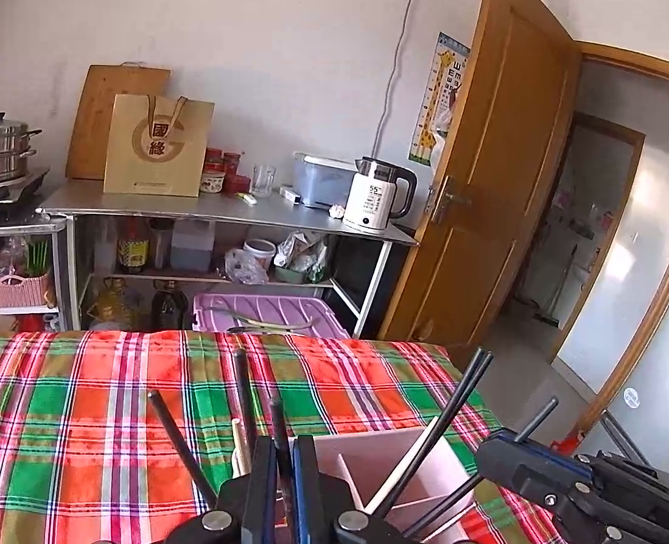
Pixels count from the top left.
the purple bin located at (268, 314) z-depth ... 1350 millimetres
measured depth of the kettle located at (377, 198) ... 1193 millimetres
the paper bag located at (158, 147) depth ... 1018 millimetres
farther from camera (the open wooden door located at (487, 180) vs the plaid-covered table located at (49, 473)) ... The open wooden door
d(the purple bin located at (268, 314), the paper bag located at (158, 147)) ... 708 millimetres
